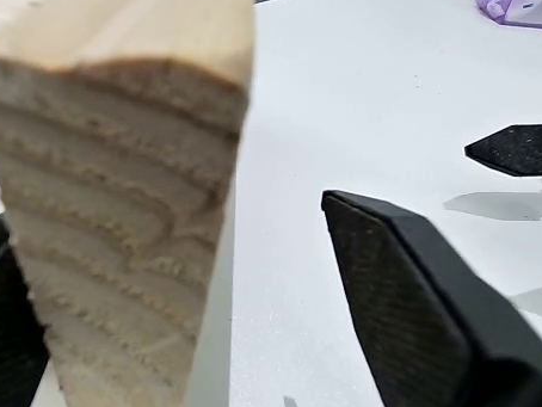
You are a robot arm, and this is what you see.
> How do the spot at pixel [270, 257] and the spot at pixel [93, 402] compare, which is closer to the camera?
the spot at pixel [93, 402]
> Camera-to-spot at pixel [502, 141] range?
0.236 meters
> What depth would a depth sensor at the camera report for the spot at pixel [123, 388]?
0.074 meters
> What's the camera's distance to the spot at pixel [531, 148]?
0.226 meters
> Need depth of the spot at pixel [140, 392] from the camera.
0.075 meters
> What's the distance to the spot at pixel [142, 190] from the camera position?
0.051 meters
